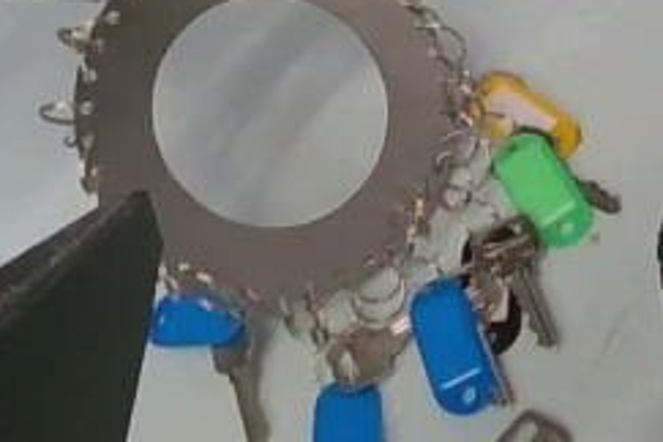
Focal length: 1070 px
Which of the yellow-tagged key @ 508,105 or the blue tag @ 345,413 would a right-to-left scan of the image pass over second? Format: JSON
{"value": "the blue tag"}
Does nudging the blue tag @ 345,413 on its right side, as the camera sees it, move it closer or farther, relative to the green tag @ 533,175? Format: JSON
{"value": "farther"}
If you scatter-plot the objects' pixel coordinates on matplotlib's default y-up axes without inverting them, which of the green tag @ 533,175 or the blue tag @ 345,413 is plotted higher? Format: JSON
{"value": "the blue tag"}
Pushing it away from the image centre, which direction does the green tag @ 533,175 go: right or left? Format: JSON
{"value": "right"}
If the frame stays fixed, which way must the picture move to put the yellow-tagged key @ 508,105 in the centre, left or right? Format: JSON
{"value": "left"}
